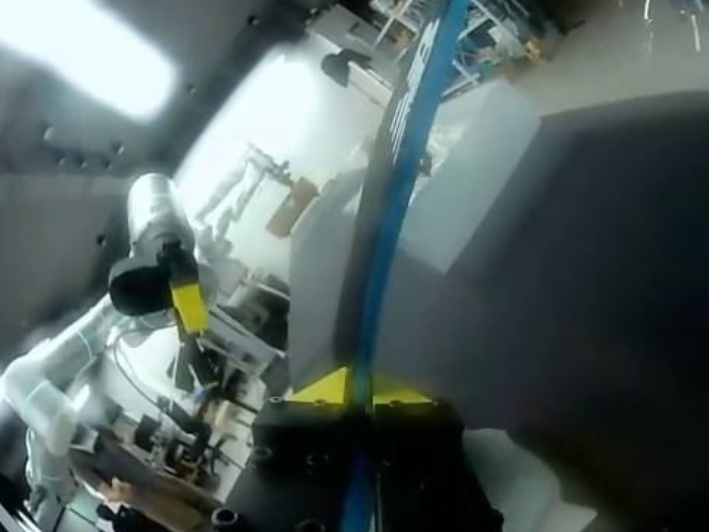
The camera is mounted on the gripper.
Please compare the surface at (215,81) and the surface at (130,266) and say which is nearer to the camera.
The surface at (130,266), by the look of it.
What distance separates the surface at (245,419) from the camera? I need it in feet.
About 9.5 ft from the camera.
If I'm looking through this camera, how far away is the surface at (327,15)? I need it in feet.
Roughly 12.9 ft.
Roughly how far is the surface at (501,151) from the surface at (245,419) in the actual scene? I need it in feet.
I'd say 11.1 ft.
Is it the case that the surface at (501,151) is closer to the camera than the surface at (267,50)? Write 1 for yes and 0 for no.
1
